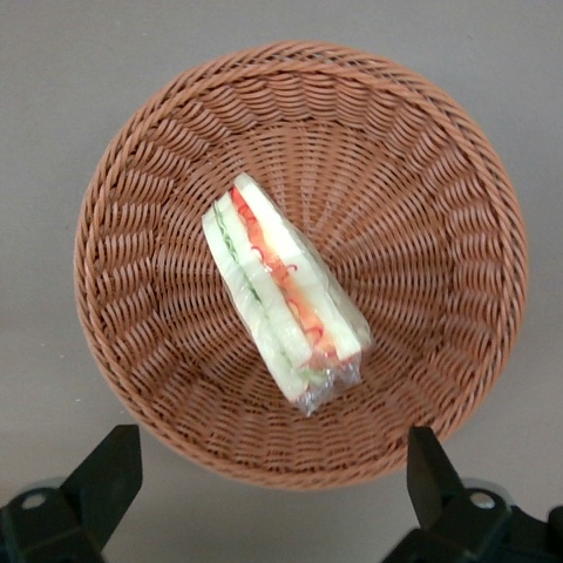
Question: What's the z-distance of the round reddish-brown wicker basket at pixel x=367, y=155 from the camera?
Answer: approximately 316 millimetres

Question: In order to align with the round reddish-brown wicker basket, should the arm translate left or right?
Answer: right

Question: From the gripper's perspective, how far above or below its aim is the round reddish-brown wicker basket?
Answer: up: 117 millimetres

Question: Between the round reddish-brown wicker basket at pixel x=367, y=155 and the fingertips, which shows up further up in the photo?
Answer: the round reddish-brown wicker basket at pixel x=367, y=155

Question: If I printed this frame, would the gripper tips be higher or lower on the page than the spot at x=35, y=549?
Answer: higher

